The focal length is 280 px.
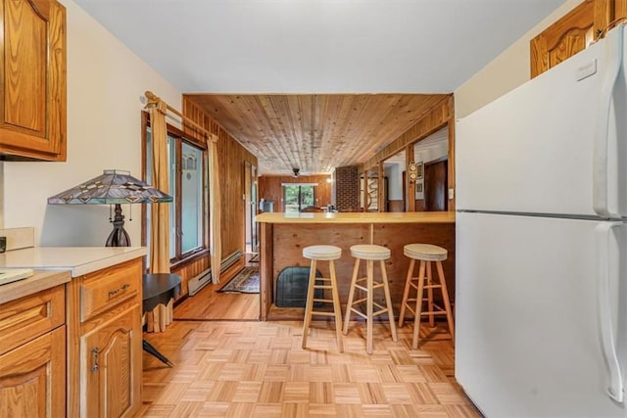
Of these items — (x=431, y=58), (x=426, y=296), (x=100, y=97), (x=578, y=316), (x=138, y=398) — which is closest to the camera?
(x=578, y=316)

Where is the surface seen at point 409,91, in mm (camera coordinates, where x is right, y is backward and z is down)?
(1051, -3113, -1293)

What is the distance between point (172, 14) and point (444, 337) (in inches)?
125

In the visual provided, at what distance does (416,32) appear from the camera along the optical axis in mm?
2029

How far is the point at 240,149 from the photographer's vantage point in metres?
5.57

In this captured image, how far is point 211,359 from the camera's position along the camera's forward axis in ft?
6.77

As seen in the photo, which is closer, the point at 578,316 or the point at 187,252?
the point at 578,316

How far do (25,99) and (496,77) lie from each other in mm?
3136

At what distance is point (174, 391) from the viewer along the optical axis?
173 cm

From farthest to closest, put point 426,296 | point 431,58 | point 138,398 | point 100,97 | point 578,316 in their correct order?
point 426,296, point 431,58, point 100,97, point 138,398, point 578,316

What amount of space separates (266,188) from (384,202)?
502 cm

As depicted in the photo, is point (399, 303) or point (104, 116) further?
point (399, 303)

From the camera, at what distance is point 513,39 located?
2.14m

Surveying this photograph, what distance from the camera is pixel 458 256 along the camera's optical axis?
5.44ft

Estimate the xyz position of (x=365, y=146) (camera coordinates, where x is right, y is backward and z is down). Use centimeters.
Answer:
(110, -595, -132)

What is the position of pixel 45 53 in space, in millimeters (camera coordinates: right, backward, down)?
(-1212, -1280, -705)

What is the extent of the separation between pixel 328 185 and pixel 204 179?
303 inches

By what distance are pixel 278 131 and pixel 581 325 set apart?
433 cm

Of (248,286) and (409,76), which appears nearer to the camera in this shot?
(409,76)

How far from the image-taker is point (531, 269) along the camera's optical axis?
44.2 inches

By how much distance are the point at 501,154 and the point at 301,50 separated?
5.55ft

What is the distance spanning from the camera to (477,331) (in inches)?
58.2

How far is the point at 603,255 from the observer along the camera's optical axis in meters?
0.79
